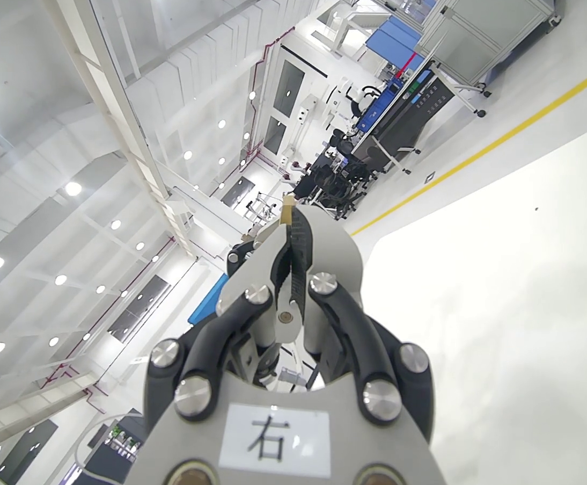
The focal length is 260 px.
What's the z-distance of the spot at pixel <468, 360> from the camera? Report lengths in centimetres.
30
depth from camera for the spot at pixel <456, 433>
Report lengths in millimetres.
261
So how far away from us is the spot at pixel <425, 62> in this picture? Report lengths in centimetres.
229
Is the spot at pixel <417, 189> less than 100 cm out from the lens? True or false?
false
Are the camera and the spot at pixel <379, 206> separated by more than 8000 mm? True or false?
false
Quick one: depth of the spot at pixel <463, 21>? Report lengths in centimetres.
211
